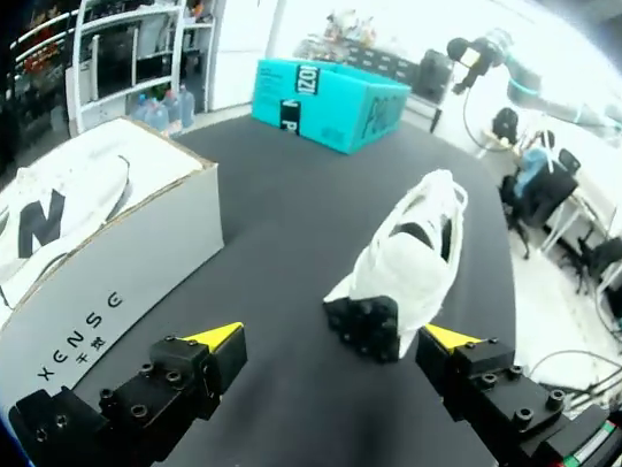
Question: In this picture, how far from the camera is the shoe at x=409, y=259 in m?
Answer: Around 0.139 meters.

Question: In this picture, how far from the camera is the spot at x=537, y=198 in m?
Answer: Around 1.375 meters.

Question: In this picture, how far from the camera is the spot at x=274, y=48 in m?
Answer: Around 2.601 meters.

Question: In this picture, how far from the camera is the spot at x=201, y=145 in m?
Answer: Around 0.419 meters.

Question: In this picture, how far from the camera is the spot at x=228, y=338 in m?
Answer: Around 0.088 meters.

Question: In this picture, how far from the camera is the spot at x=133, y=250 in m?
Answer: Around 0.151 meters.

